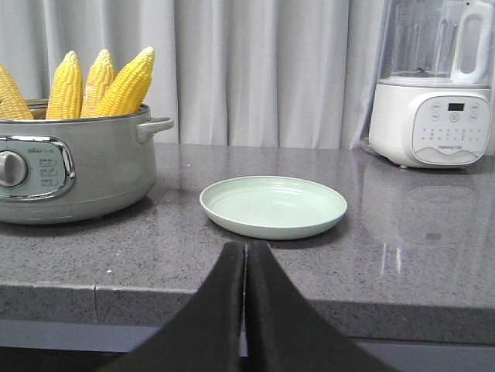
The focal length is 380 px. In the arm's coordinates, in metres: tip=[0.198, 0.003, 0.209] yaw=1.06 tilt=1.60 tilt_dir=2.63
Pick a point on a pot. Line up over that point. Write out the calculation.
Pot: at (74, 170)
Where the gripper would land: below the picture
Gap right in the picture ≈ -0.194 m
Gap up in the picture ≈ 0.316 m
Picture right, in the arm's axes = (cos(yaw), sin(yaw)) = (cos(1.06), sin(1.06)) = (0.489, 0.872)
Picture up, in the arm's axes = (-sin(yaw), cos(yaw)) = (-0.872, 0.489)
Move = gap right * picture right + gap up * picture up = -0.194 * (0.489, 0.872) + 0.316 * (-0.872, 0.489) = (-0.370, -0.015) m
Goal = tip + move = (0.198, 0.003) + (-0.370, -0.015) = (-0.172, -0.012) m
Distance to move = sqrt((-0.370)^2 + (-0.015)^2) = 0.370 m
Lined up before the move (within 0.02 m)? 0.370 >= 0.02, so no
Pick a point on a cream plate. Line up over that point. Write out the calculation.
Cream plate: at (264, 207)
Where the gripper would land: below the picture
Gap right in the picture ≈ 0.029 m
Gap up in the picture ≈ 0.390 m
Picture right, in the arm's axes = (cos(yaw), sin(yaw)) = (cos(1.06), sin(1.06)) = (0.489, 0.872)
Picture up, in the arm's axes = (-sin(yaw), cos(yaw)) = (-0.872, 0.489)
Move = gap right * picture right + gap up * picture up = 0.029 * (0.489, 0.872) + 0.390 * (-0.872, 0.489) = (-0.326, 0.216) m
Goal = tip + move = (0.198, 0.003) + (-0.326, 0.216) = (-0.128, 0.219) m
Distance to move = sqrt((-0.326)^2 + 0.216^2) = 0.391 m
Lined up before the move (within 0.02 m)? 0.391 >= 0.02, so no
